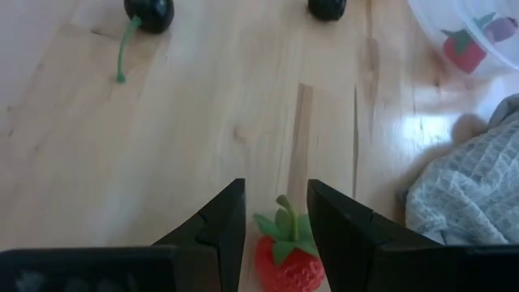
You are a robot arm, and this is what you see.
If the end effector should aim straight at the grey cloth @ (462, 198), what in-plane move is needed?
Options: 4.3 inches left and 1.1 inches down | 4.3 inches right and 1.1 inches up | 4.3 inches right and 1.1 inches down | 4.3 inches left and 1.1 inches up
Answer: 4.3 inches right and 1.1 inches down
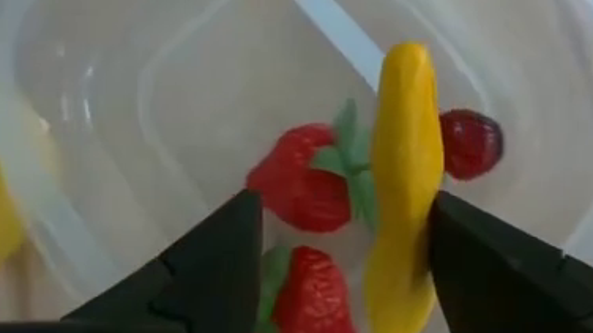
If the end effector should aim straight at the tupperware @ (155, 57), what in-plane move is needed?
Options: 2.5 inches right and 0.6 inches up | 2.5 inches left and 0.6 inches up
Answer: 2.5 inches left and 0.6 inches up
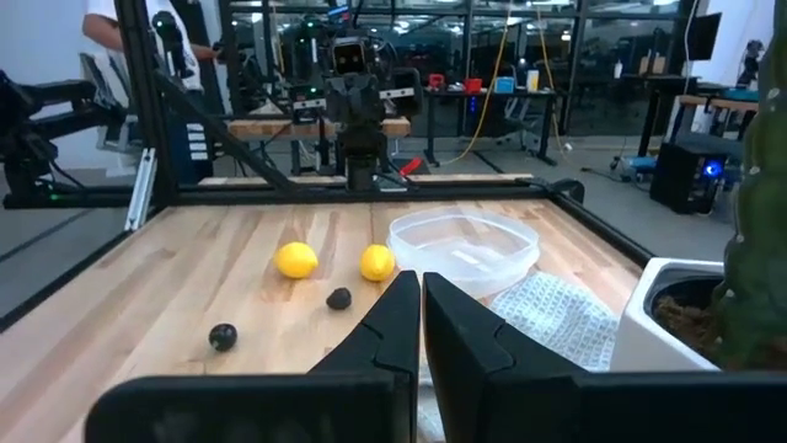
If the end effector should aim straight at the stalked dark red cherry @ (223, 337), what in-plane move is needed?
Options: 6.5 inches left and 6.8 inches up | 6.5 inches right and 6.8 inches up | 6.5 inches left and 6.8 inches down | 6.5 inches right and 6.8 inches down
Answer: 6.5 inches left and 6.8 inches down
